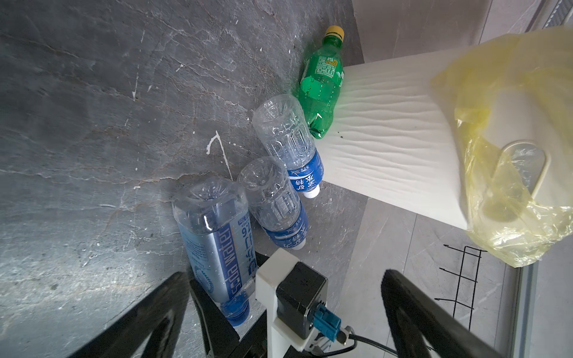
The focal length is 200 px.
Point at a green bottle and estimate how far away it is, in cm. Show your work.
Position in the image: (323, 75)
Endpoints: (302, 75), (340, 86)
Apparent size = √((340 - 302)² + (86 - 75)²) = 40 px
Real size ≈ 5.6 cm
Depth = focal length · real size / apparent size = 200 · 5.6 / 40 = 28.0 cm
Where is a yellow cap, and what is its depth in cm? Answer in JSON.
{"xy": [335, 30], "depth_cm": 30.5}
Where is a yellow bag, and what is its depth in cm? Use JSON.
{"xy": [516, 228], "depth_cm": 20.1}
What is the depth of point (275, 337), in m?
0.155
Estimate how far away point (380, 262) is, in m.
0.791
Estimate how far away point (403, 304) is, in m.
0.079
